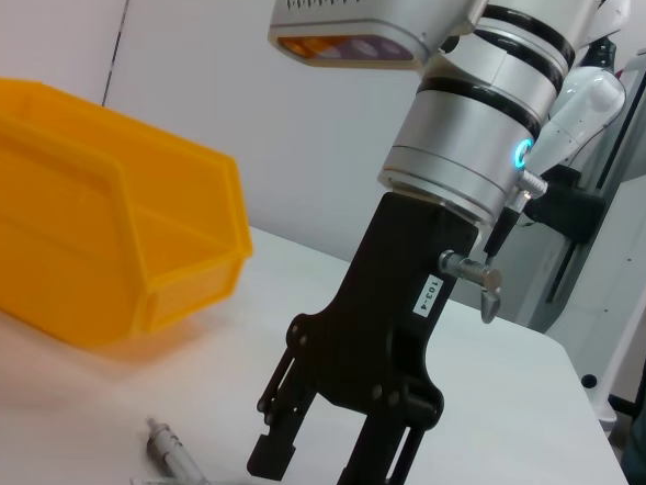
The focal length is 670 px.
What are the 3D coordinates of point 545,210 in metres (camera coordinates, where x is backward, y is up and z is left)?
(-1.902, 0.091, -0.627)

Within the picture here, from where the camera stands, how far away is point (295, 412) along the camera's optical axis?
31.2 centimetres

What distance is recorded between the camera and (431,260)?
11.30 inches

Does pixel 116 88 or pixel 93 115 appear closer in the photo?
pixel 93 115

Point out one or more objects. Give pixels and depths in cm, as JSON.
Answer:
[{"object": "pen", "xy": [172, 451], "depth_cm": 31.5}]

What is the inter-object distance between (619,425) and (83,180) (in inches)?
92.39

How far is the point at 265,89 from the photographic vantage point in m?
0.790

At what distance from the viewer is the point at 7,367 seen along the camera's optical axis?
0.358 meters

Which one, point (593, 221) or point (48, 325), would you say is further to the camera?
point (593, 221)

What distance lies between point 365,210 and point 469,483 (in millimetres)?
454

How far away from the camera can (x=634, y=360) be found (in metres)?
2.273

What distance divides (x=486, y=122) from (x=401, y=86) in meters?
0.496

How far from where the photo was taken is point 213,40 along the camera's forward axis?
784 millimetres

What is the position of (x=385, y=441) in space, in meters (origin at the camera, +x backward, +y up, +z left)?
(-0.272, -0.081, -0.025)

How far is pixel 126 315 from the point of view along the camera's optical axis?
0.371 meters

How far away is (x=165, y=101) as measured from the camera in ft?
2.644

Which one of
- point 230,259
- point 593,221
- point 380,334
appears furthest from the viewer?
point 593,221

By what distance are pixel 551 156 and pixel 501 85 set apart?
1.568 meters
